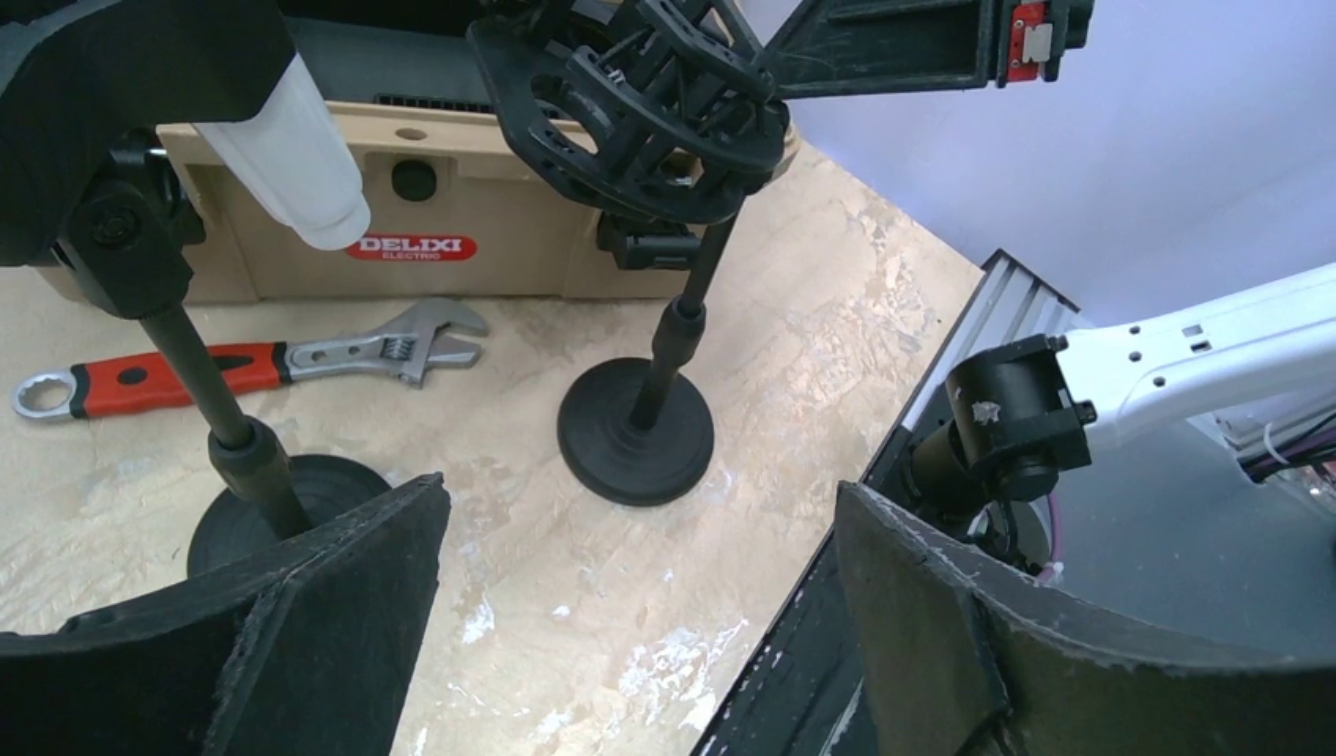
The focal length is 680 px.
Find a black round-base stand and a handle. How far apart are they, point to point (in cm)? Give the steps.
Black round-base stand: pixel (637, 465), depth ~ 44.8 cm
Handle: pixel (126, 385), depth ~ 38.3 cm
Difference across the image ~ 29.4 cm
Depth difference = 44.8 - 38.3 = 6.5 cm
Straight-line distance = sqrt(difference across the image**2 + depth difference**2) = sqrt(29.4**2 + 6.5**2) = 30.1 cm
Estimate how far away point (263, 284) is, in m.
0.426
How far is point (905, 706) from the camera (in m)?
0.103
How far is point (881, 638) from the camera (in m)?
0.114
